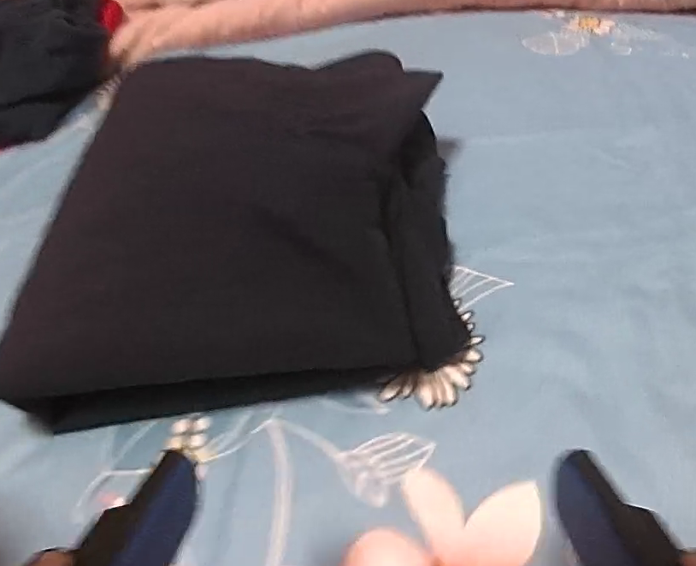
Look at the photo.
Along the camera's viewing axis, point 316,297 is 23 centimetres out.
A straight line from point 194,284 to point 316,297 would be 6 centimetres long.
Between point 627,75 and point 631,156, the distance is 14 centimetres.
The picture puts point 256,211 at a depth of 26 centimetres.
